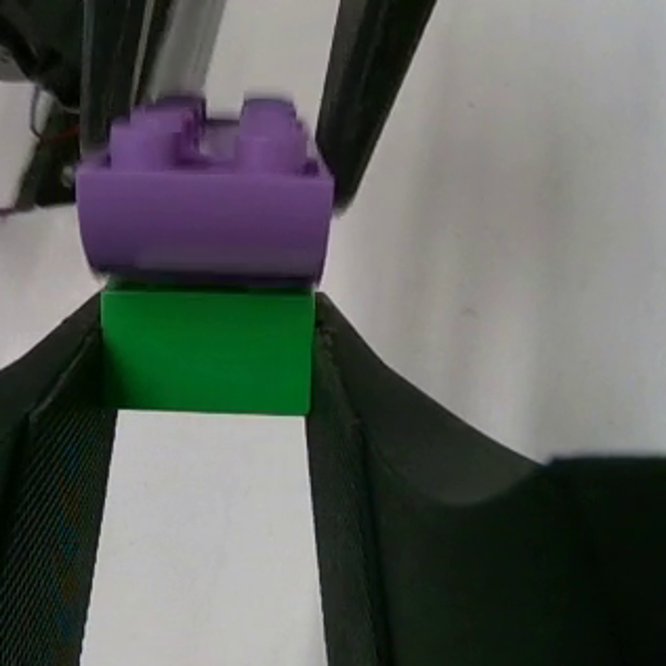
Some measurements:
### If a level laser beam moves upward across the image from its bottom, which of the green plastic brick located at (x=190, y=349) or the purple plastic brick located at (x=194, y=196) does it cross first?
The green plastic brick.

### If your eyes travel up the frame, which of the green plastic brick located at (x=190, y=349) or the purple plastic brick located at (x=194, y=196) is the final one they meet?
The purple plastic brick.

